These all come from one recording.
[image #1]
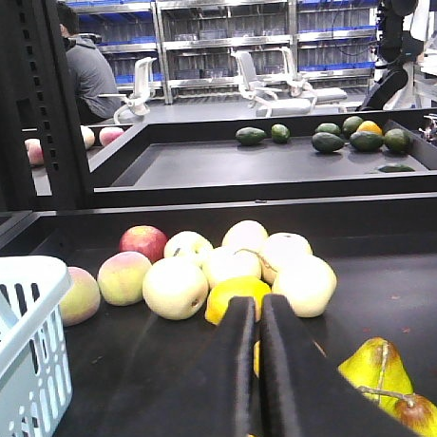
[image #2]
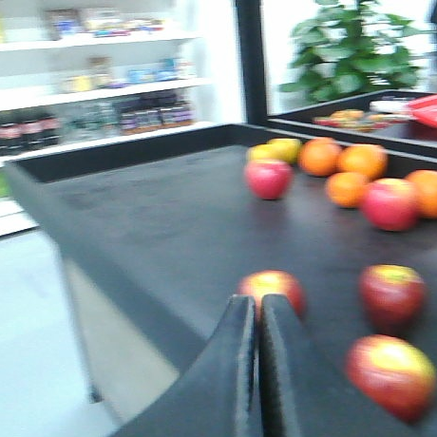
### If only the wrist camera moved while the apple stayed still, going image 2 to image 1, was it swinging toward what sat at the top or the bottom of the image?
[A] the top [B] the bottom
[A]

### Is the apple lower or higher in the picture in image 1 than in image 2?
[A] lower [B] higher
[A]

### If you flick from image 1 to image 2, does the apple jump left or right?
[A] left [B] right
[B]

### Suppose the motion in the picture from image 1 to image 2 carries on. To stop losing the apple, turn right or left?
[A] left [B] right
[B]

